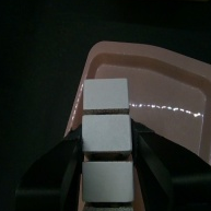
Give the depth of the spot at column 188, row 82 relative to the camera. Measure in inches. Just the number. 7.5
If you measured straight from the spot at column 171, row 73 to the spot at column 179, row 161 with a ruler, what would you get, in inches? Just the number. 5.0
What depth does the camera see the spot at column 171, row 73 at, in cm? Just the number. 19.4
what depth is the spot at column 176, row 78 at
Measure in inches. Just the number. 7.7
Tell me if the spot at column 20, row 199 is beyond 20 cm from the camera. no
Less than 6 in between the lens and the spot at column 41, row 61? no
